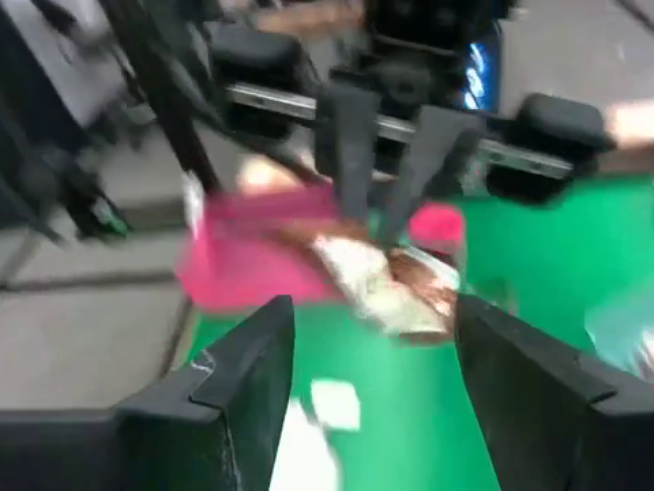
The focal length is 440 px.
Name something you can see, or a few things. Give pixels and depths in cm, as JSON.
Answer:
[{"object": "packet", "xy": [384, 285], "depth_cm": 15.8}]

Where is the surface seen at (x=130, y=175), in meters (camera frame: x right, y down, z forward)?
(-1.164, -0.417, 2.659)

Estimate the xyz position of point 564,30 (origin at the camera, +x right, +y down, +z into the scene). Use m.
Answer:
(1.658, -1.495, 2.998)

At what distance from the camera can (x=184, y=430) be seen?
0.045 metres

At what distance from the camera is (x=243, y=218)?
713 millimetres

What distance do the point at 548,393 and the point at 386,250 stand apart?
0.358ft

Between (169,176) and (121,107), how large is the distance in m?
0.913

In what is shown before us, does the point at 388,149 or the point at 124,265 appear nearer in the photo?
the point at 388,149

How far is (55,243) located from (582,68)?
3122 mm

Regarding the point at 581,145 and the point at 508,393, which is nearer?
the point at 508,393

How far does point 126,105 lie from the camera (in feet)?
10.139

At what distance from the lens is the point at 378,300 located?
6.07 inches

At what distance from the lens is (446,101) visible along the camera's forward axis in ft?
0.678

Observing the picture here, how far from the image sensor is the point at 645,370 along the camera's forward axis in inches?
15.63

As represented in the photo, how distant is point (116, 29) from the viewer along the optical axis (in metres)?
0.538

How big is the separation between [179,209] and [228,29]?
2.069 ft

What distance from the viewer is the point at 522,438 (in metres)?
0.076

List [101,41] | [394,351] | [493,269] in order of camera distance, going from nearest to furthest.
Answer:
1. [394,351]
2. [493,269]
3. [101,41]
